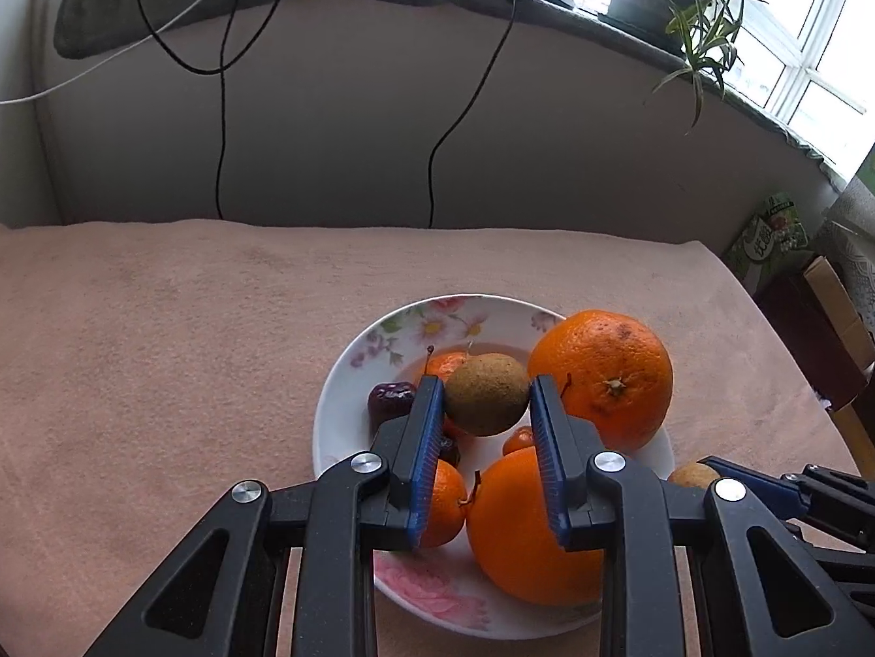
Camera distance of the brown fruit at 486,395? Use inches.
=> About 4.3 in.
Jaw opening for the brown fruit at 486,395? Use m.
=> About 0.025 m.
